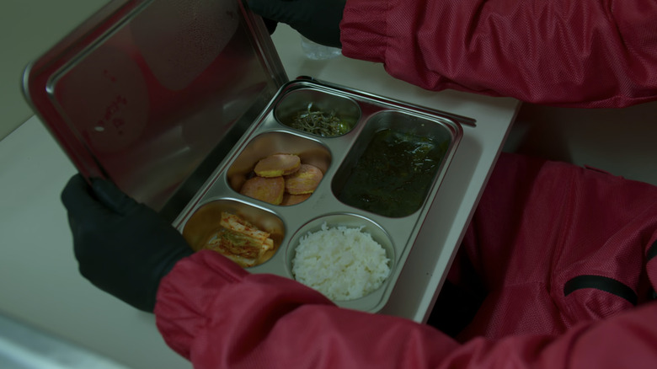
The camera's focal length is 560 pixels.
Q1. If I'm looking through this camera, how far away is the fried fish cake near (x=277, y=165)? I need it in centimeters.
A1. 63.0

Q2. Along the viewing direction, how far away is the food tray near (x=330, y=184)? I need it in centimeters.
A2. 58.1

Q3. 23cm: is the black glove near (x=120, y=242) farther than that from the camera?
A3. Yes

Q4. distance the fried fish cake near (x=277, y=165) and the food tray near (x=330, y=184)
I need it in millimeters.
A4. 80

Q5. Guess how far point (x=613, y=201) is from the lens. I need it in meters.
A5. 0.638

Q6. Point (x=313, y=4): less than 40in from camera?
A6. Yes

